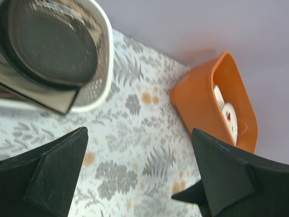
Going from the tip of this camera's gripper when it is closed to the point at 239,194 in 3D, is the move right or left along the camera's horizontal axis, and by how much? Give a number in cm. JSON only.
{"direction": "right", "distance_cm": 4.5}

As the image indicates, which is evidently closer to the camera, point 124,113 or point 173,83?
point 124,113

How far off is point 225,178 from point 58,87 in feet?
0.786

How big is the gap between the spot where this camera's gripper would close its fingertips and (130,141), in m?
0.341

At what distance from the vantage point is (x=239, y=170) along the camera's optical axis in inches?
3.08

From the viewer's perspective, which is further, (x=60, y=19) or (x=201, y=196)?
(x=201, y=196)

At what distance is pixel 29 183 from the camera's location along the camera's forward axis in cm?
7.3

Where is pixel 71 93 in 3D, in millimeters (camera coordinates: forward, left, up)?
(294, 115, 27)

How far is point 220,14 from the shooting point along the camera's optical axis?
0.467m

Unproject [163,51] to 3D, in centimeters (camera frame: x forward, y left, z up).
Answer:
(63.5, -8.0, 21.1)

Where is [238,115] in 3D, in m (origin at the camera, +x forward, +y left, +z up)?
(0.771, -0.429, -0.023)

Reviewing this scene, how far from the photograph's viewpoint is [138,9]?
45.9 cm

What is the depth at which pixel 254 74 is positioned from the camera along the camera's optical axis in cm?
83.0

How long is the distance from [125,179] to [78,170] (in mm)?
350

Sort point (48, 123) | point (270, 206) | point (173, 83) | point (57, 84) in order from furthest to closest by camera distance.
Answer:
point (173, 83) → point (48, 123) → point (57, 84) → point (270, 206)

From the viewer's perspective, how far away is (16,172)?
0.065 meters

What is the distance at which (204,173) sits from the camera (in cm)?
12.1

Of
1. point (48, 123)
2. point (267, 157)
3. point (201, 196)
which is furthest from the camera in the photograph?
point (267, 157)

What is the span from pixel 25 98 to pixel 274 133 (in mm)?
889

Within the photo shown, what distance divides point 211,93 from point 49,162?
0.480 m

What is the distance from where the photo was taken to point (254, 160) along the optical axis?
0.261 ft

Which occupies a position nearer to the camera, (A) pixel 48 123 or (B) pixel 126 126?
(A) pixel 48 123

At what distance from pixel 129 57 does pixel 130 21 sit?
9.7 centimetres

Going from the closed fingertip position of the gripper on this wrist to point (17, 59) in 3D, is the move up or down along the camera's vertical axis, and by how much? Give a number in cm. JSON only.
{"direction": "up", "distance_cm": 8.2}

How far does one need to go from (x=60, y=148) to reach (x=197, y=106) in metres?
0.503

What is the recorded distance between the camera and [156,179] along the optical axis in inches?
20.79

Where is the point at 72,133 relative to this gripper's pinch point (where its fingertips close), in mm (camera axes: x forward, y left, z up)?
(-23, 48, 1)
